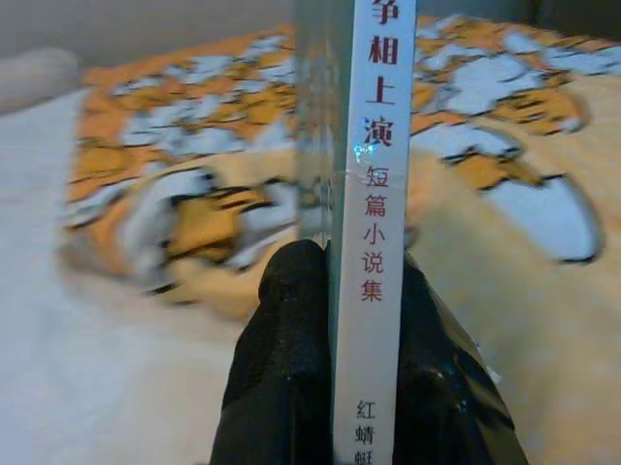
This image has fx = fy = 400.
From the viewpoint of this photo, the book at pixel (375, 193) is 61 millimeters away.
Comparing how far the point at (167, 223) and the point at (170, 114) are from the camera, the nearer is the point at (167, 223).
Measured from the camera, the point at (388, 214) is 61 millimeters away.
